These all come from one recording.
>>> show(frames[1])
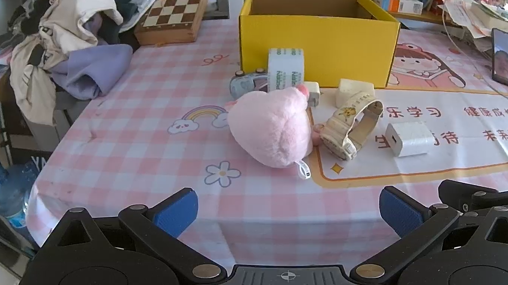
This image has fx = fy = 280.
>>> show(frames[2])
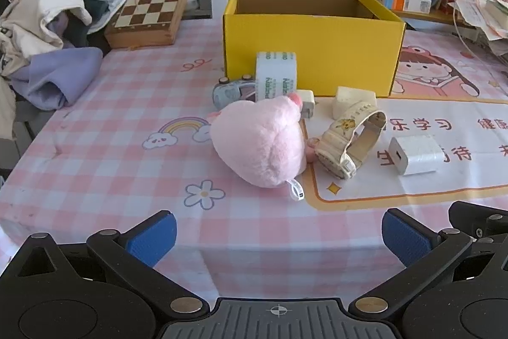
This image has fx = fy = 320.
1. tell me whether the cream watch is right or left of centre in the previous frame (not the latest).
Right
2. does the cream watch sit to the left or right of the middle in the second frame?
Right
